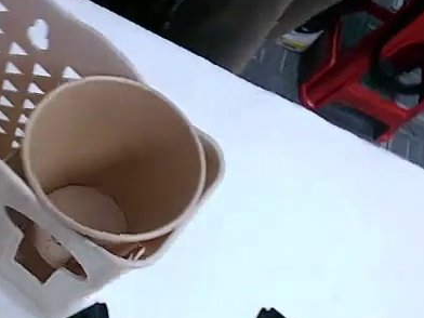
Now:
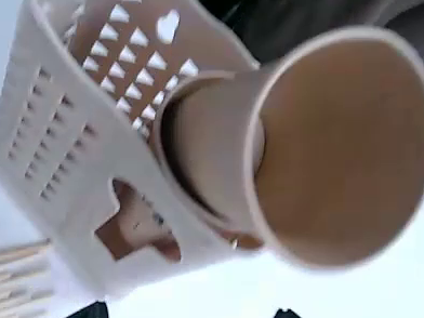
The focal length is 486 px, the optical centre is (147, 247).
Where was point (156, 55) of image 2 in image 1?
[37, 64]
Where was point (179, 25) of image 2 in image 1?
[49, 31]
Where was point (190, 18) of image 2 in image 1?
[57, 23]
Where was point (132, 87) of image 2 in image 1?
[26, 98]
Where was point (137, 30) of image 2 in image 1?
[13, 43]
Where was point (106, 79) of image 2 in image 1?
[3, 96]
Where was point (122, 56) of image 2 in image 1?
[9, 71]
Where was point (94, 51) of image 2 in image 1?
out of view
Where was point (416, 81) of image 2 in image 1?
moved
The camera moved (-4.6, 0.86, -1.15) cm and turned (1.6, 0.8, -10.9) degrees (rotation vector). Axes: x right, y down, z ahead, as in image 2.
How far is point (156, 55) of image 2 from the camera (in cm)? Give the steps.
Same point in image 1: (37, 64)
Lens distortion: small
Corrected for the turn = (37, 64) rotated by (-1.6, -0.8, 10.9) degrees = (66, 61)
Shift in x = 66 - 156 = -90 px
Pixels from centre = 66 - 147 = -81 px
Depth = (focal length × move right - pixels from centre × move ahead) / shift = (486 × (-4.6) - (-81) × (-1.15)) / (-90) = (-2235.6 - 93.15) / (-90) = -2328.75 / (-90) = 25.9 cm
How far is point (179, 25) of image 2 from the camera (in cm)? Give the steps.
Same point in image 1: (49, 31)
Lens distortion: small
Corrected for the turn = (49, 31) rotated by (-1.6, -0.8, 10.9) degrees = (84, 31)
Shift in x = 84 - 179 = -95 px
Pixels from centre = 84 - 147 = -63 px
Depth = (focal length × move right - pixels from centre × move ahead) / shift = (486 × (-4.6) - (-63) × (-1.15)) / (-95) = (-2235.6 - 72.45) / (-95) = -2308.05 / (-95) = 24.3 cm
